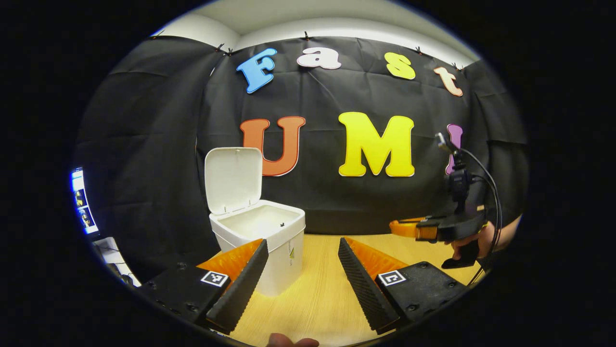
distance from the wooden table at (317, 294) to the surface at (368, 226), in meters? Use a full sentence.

The surface at (368, 226) lies at a distance from the wooden table at (317, 294) of about 0.424 meters.

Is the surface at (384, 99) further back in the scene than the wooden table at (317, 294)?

yes

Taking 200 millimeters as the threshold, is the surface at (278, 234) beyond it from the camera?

yes

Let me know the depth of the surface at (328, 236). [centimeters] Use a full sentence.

The camera is separated from the surface at (328, 236) by 69.6 centimeters.

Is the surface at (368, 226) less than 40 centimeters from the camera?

no

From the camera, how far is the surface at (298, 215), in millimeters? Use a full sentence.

The camera is separated from the surface at (298, 215) by 398 millimeters.

